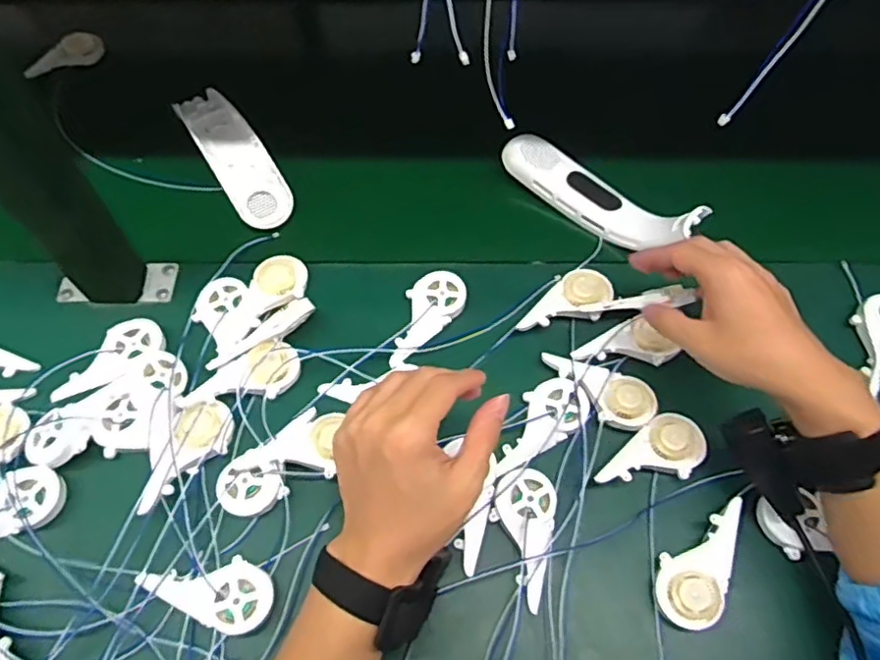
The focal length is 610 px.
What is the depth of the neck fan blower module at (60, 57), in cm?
69.5
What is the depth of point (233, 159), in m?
0.586
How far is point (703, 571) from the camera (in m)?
0.415
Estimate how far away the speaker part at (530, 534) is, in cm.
43.5
